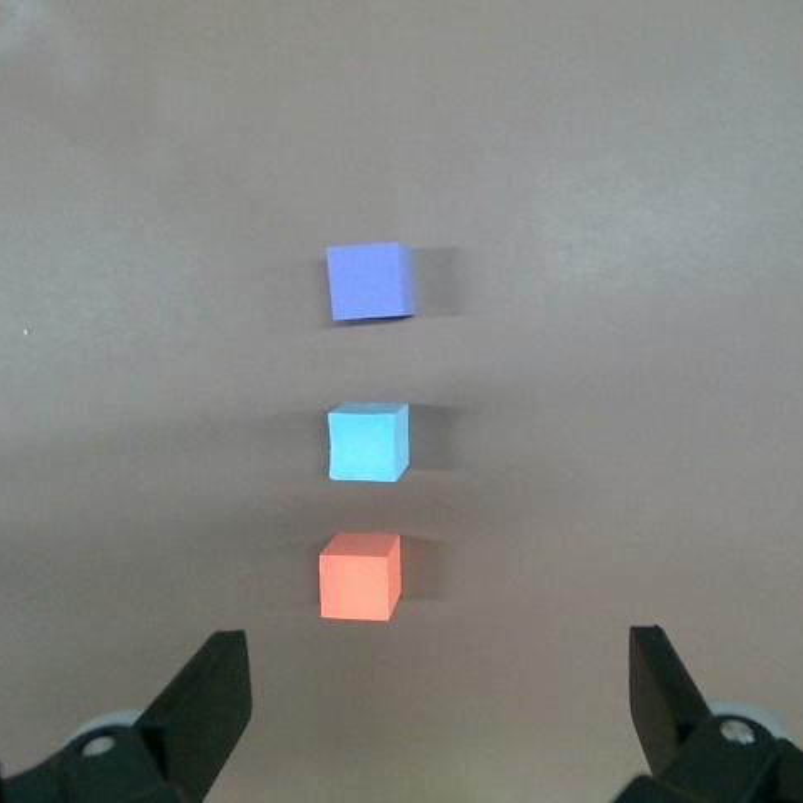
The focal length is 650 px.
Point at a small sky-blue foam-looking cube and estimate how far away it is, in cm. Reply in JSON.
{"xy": [368, 430], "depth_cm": 54.0}
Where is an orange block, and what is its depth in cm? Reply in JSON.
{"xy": [357, 561], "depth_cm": 56.9}
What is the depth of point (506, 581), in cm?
62.4
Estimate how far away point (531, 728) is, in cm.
64.7
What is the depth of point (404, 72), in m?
0.554
